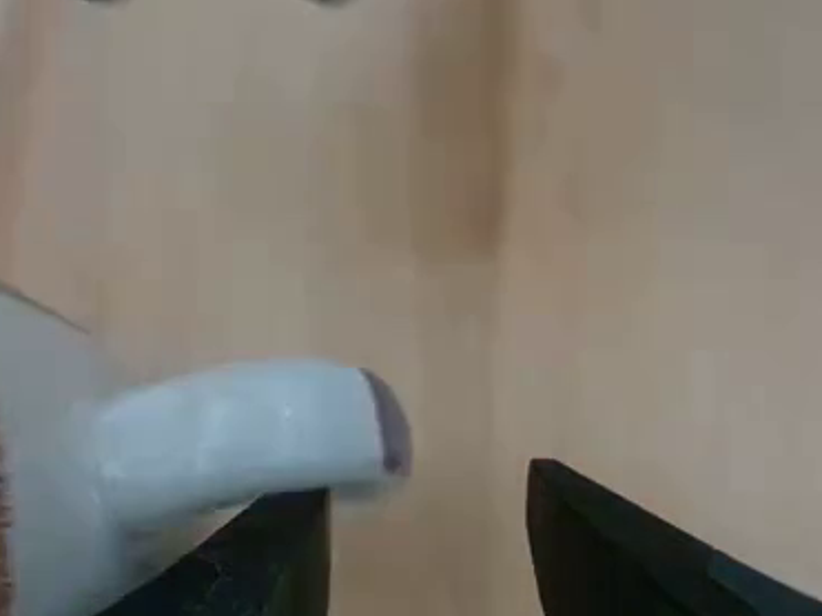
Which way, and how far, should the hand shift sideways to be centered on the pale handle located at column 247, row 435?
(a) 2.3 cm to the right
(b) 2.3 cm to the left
b
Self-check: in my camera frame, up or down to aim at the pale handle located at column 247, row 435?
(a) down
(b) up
b
